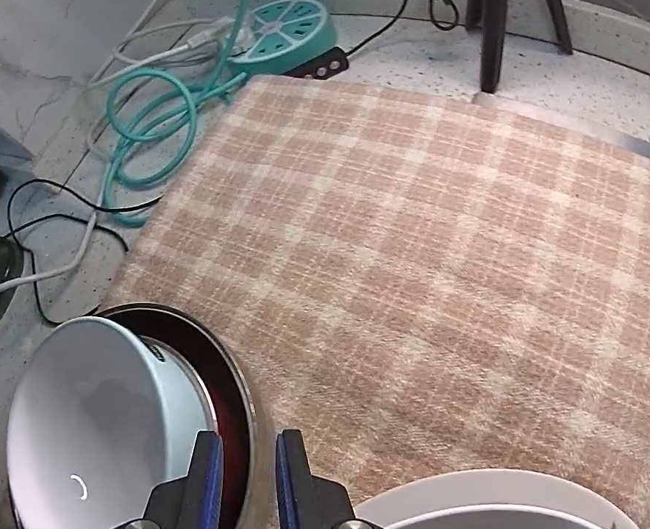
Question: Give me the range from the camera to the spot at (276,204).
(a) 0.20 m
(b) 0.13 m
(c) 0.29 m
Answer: (c) 0.29 m

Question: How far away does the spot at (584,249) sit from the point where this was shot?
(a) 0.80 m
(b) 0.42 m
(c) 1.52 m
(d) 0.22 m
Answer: (d) 0.22 m

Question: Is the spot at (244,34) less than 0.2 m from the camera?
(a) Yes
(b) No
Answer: (b) No

